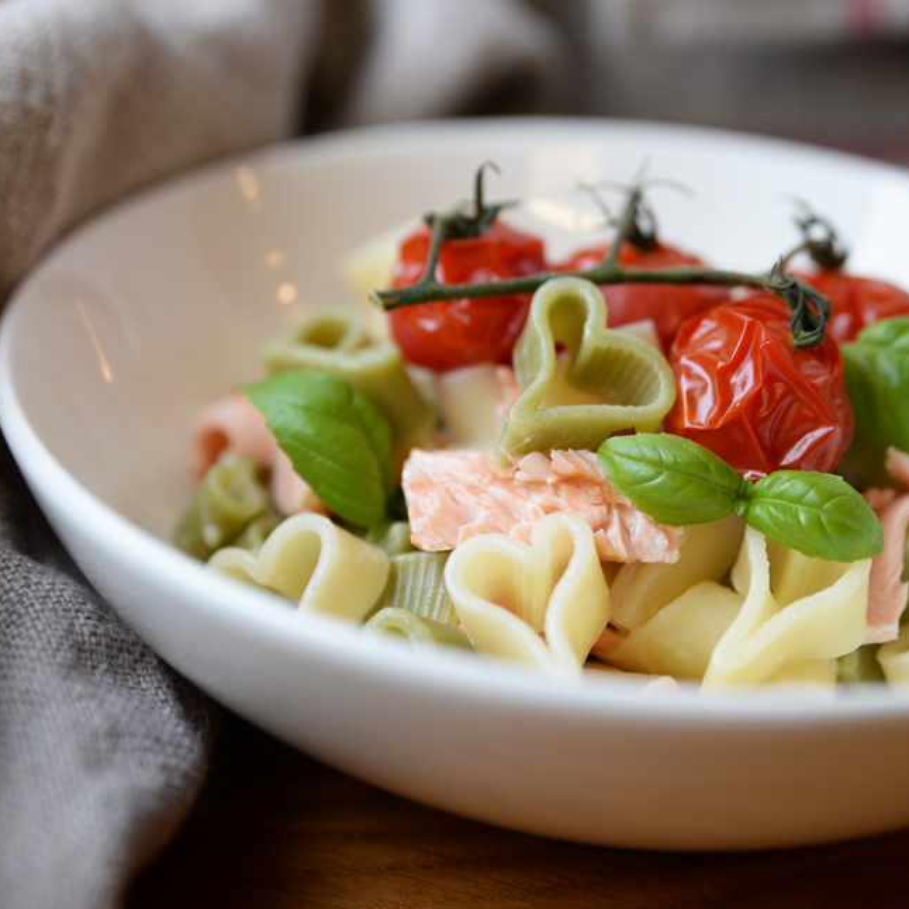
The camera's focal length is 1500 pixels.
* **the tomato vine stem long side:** 7.6 centimeters
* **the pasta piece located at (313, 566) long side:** 2.9 centimeters
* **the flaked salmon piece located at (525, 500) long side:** 4.5 centimeters
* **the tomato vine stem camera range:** 25.6 centimeters
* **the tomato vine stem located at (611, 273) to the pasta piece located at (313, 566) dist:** 7.1 centimeters
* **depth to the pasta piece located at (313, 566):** 25.6 centimeters
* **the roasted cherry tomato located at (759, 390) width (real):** 3.3 centimeters
